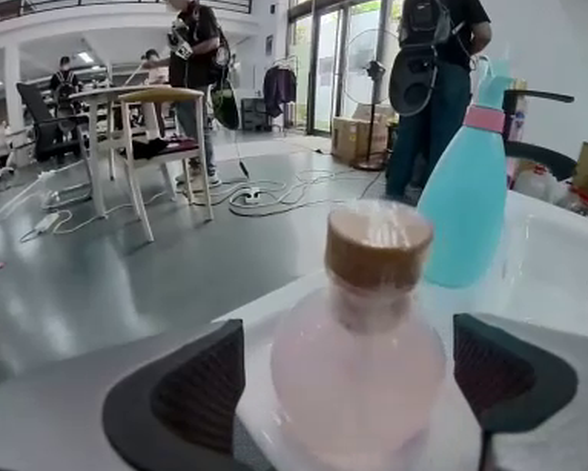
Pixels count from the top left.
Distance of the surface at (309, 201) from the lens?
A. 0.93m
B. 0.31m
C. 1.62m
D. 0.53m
C. 1.62m
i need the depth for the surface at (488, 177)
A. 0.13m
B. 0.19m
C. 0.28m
A. 0.13m
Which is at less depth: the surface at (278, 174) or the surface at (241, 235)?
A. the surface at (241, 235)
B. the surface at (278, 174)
A. the surface at (241, 235)
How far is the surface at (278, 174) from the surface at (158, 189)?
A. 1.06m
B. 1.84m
A. 1.06m
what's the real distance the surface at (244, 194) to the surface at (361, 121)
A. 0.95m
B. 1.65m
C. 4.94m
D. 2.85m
B. 1.65m
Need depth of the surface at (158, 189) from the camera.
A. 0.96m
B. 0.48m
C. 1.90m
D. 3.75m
C. 1.90m
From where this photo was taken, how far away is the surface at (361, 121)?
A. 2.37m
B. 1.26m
A. 2.37m
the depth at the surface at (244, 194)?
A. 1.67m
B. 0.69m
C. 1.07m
A. 1.67m
